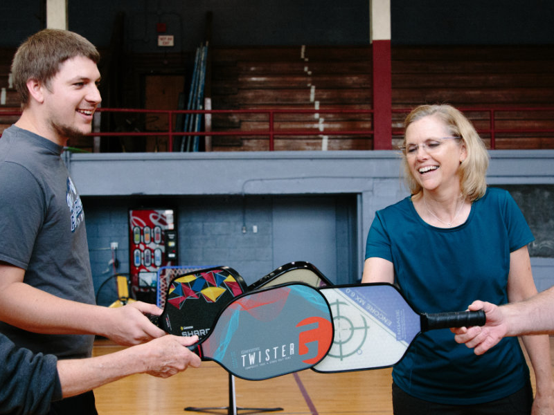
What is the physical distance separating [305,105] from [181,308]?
7.66m

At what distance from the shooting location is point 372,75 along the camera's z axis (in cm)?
712

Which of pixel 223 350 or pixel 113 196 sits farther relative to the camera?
pixel 113 196

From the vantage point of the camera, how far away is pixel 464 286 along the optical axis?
1559mm

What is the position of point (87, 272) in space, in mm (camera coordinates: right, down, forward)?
(-507, 173, 1539)

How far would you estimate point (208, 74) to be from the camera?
27.3ft

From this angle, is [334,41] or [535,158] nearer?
[535,158]

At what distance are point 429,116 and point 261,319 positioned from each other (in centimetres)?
81

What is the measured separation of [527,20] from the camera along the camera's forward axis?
929cm

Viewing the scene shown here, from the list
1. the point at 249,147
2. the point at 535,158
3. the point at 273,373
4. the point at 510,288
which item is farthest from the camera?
the point at 249,147

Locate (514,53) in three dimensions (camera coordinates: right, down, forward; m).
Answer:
(3.80, -2.46, 9.20)

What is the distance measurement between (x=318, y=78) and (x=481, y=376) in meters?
7.93

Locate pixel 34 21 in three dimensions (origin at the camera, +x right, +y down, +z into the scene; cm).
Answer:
(-394, -303, 934)

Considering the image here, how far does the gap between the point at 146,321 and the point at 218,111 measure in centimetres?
587

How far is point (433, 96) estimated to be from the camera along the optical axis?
9.01 meters

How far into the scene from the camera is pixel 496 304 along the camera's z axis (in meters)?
1.61

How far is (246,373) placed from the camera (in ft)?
4.16

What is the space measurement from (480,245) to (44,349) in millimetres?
1177

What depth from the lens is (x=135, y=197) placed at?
7592 mm

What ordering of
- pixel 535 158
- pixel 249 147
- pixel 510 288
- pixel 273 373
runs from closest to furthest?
pixel 273 373
pixel 510 288
pixel 535 158
pixel 249 147

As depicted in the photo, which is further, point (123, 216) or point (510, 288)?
point (123, 216)

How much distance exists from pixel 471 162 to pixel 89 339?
119 centimetres

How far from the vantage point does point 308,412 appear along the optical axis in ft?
13.2
